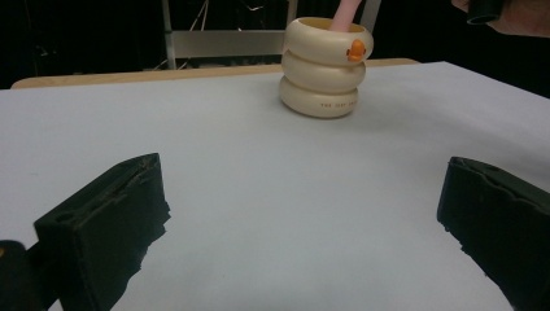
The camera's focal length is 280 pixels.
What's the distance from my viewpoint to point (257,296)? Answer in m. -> 0.16 metres
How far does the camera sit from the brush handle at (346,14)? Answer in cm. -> 32 centimetres
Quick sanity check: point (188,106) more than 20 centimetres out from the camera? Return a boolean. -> true
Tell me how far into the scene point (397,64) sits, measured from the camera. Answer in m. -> 0.64 metres
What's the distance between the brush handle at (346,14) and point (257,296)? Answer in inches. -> 12 inches
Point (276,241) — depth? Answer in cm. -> 19 centimetres
